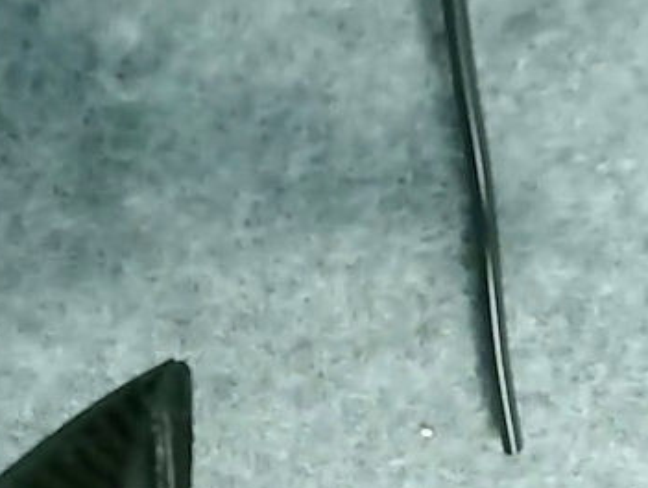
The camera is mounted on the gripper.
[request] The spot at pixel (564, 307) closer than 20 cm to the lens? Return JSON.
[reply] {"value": true}
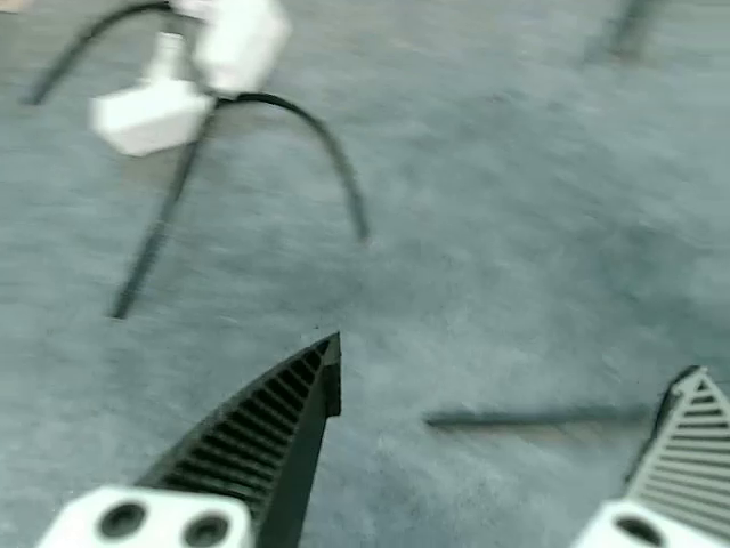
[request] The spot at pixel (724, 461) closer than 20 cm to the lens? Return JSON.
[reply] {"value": true}
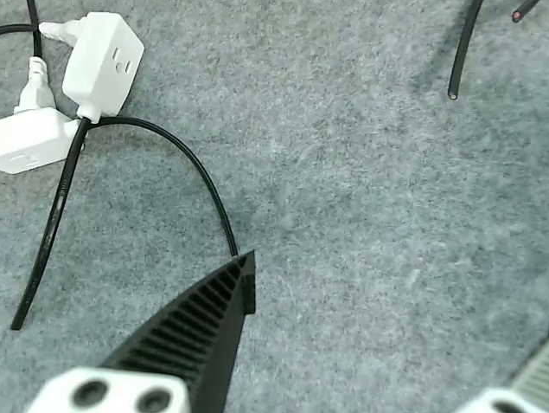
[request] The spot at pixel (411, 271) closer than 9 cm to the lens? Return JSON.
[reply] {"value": false}
